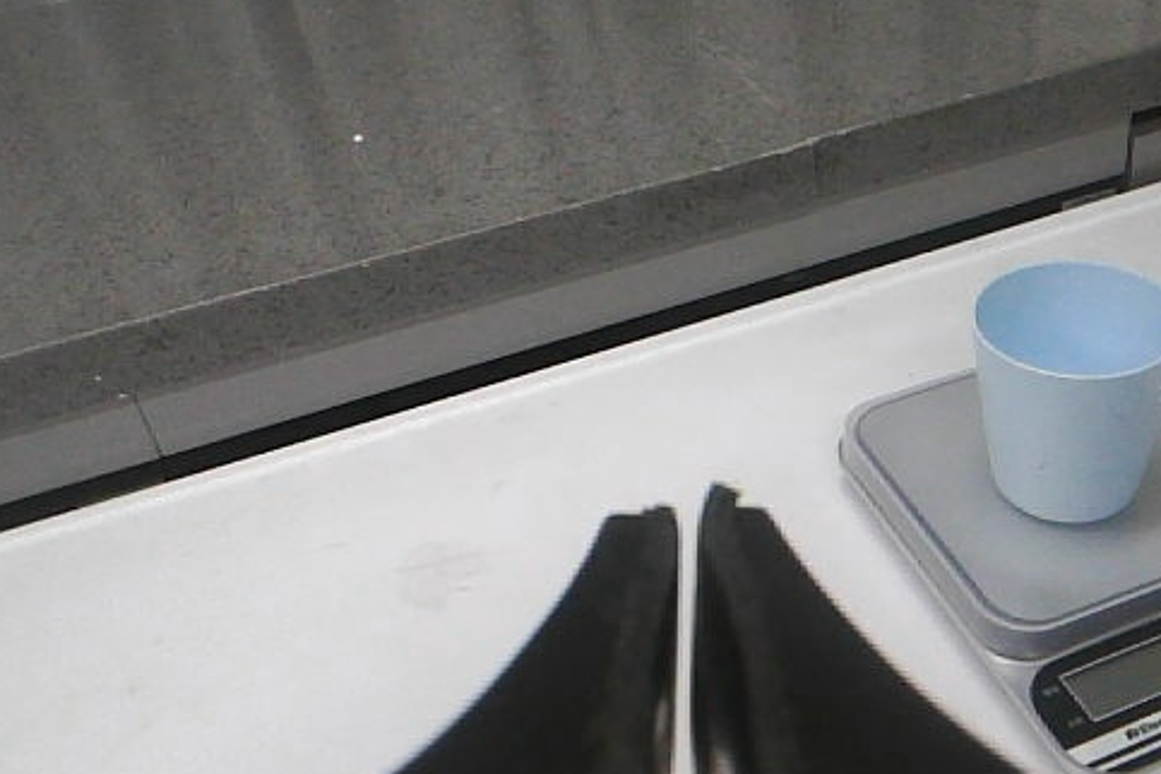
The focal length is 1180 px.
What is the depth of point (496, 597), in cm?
51.9
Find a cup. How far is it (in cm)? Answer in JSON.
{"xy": [1080, 342], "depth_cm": 47.3}
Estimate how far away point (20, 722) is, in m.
0.488
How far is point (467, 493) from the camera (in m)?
0.578
